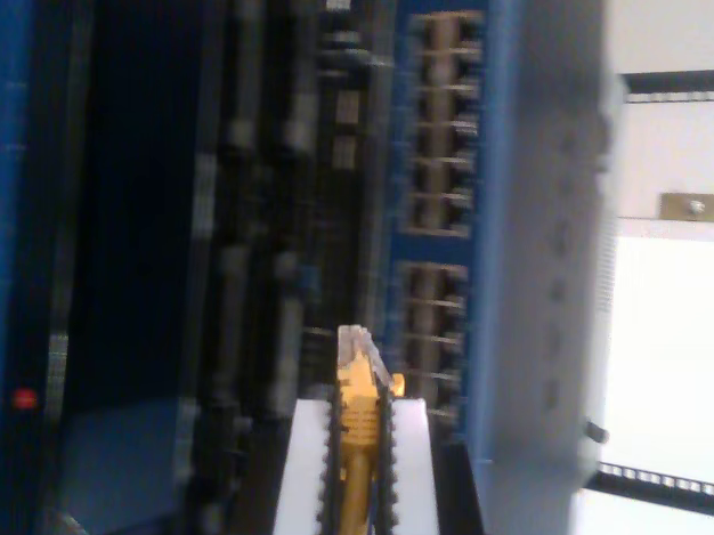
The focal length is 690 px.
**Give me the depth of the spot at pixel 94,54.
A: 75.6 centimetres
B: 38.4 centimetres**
B

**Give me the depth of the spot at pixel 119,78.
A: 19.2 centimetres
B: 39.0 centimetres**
B

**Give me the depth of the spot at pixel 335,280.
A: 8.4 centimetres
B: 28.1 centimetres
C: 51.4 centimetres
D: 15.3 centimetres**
B

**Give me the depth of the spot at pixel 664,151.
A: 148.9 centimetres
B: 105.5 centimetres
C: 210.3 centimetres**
B

